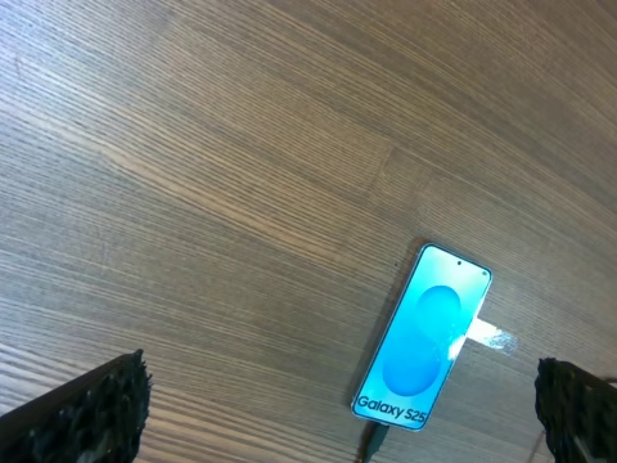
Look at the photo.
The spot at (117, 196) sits 26.8 cm from the camera.
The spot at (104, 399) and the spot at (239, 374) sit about 22.9 cm from each other.
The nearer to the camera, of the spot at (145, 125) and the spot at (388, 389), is the spot at (145, 125).
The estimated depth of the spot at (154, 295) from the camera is 28.2 cm.
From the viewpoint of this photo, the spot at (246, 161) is 28.1 cm away.
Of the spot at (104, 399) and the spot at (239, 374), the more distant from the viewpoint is the spot at (239, 374).
